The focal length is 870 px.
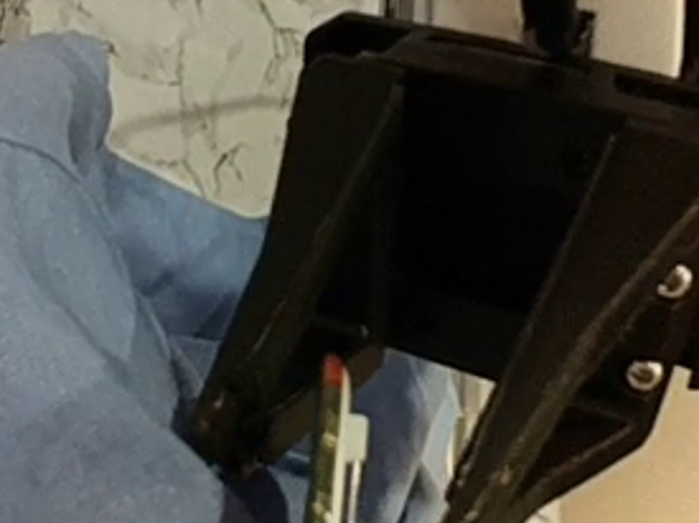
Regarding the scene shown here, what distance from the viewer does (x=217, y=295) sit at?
0.31 metres

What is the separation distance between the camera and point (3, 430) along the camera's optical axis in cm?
14.0

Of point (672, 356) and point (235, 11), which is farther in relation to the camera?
point (235, 11)

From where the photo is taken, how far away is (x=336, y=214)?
0.450 ft

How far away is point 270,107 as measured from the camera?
40.2 centimetres

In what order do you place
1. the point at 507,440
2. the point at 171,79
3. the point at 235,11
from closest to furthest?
the point at 507,440 → the point at 171,79 → the point at 235,11

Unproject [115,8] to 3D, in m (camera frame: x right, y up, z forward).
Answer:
(-0.101, 0.108, 0.352)

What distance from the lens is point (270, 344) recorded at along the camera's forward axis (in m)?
0.13

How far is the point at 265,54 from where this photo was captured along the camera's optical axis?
416mm

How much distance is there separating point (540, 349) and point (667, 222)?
0.03 meters

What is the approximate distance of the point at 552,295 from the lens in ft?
0.40

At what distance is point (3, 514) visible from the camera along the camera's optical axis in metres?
0.14

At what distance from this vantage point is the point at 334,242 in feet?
0.45

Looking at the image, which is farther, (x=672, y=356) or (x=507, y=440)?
(x=672, y=356)

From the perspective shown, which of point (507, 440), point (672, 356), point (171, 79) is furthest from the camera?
point (171, 79)

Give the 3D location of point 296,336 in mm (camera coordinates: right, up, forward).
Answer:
(-8, -11, 130)

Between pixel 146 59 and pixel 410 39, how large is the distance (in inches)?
8.44

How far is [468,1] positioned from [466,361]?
0.07 m

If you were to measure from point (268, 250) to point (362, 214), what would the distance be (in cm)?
2.8

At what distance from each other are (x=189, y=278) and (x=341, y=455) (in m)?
0.21

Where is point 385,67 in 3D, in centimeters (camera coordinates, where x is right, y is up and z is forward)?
(0.7, 3.5, 15.5)
